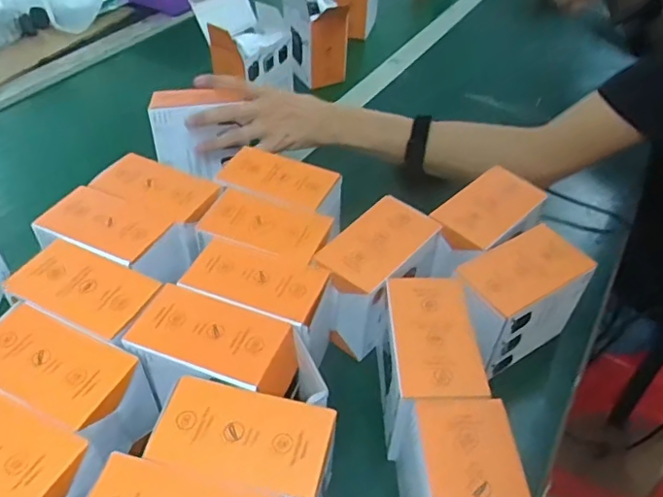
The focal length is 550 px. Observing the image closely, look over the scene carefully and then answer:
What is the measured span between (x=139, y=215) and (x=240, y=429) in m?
0.232

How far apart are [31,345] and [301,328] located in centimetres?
19.4

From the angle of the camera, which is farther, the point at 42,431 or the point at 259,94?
the point at 259,94

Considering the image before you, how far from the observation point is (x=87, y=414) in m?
0.366

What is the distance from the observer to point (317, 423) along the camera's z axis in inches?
14.31

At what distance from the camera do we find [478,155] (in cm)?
59.8

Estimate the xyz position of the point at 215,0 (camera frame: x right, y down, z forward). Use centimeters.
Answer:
(-16.3, -34.9, 77.8)

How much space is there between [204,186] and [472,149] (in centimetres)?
28.6

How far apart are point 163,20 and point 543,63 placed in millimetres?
791

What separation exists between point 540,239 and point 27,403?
430mm

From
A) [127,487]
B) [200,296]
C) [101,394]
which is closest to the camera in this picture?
[127,487]

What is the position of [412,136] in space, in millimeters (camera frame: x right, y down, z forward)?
(97, -135, 664)

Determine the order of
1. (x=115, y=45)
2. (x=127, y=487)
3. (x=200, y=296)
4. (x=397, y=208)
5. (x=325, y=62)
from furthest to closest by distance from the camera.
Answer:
1. (x=115, y=45)
2. (x=325, y=62)
3. (x=397, y=208)
4. (x=200, y=296)
5. (x=127, y=487)

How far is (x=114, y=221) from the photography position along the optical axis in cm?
49.1

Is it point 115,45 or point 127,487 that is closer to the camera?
point 127,487

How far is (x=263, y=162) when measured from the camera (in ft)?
1.864

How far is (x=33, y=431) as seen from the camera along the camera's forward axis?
0.351 metres

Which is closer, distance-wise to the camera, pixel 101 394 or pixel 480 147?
pixel 101 394

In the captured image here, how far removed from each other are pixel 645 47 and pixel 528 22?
0.947 feet

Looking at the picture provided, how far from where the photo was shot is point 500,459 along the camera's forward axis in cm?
35.3

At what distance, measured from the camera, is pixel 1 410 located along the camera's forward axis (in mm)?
359

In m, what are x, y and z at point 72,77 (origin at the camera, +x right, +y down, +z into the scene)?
(-0.433, -0.286, 0.926)

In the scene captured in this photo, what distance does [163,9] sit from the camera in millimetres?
1053
